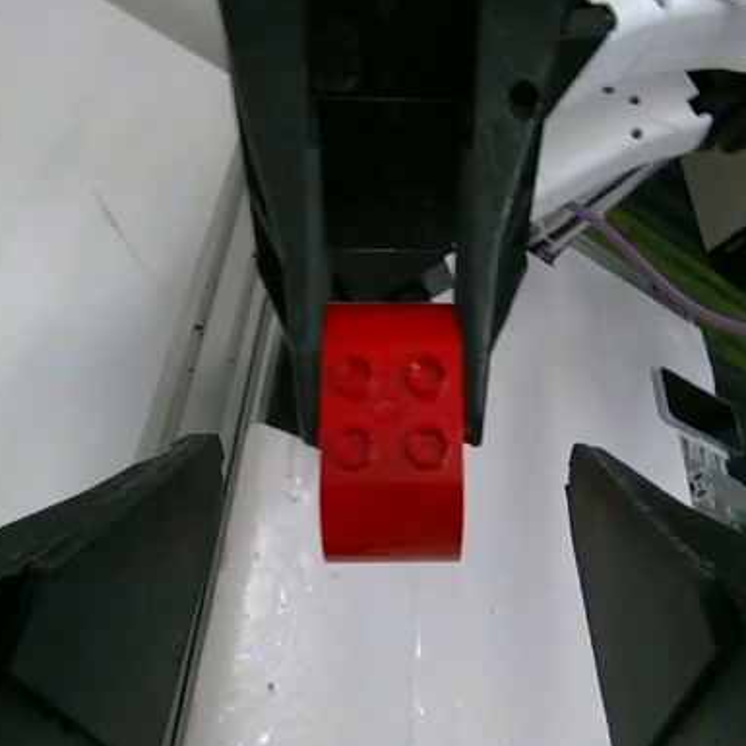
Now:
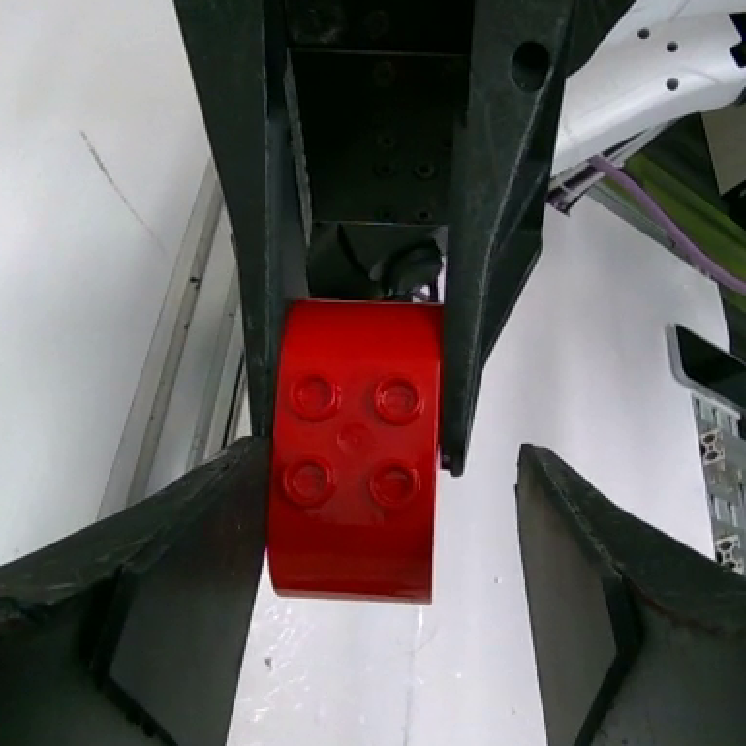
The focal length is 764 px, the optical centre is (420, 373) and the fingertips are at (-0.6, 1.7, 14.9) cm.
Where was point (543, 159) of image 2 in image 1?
[528, 191]
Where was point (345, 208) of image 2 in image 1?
[356, 234]
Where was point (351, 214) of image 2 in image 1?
[360, 241]
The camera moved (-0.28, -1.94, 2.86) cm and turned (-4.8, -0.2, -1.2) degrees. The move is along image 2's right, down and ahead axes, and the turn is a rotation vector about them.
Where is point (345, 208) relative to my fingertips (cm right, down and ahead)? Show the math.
In image 1: (356, 234)
Lens distortion: small
Corrected for the turn = (356, 234) rotated by (4.8, 0.2, 1.2) degrees = (361, 165)
Disparity in y = 165 - 208 = -43 px
Pixels from centre = 165 - 373 = -208 px
Depth = (focal length · move down - pixels from centre · move ahead) / disparity = (764 · (-1.94) - (-208) · 2.86) / (-43) = (-1482.16 - (-594.88)) / (-43) = -887.28 / (-43) = 20.6 cm
Right of the camera = (x - centre x) · depth / focal length = (345 - 420) · 20.6 / 764 = -2.0 cm
Down from the camera = (y - centre y) · depth / focal length = (208 - 373) · 20.6 / 764 = -4.4 cm
From the fingertips = (right, down, depth) - fingertips = (-2.0, -4.4, 20.6) - (-0.6, 1.7, 14.9) = (-1.4, -6.1, 5.7) cm
Would the fingertips close on that exact spot? no
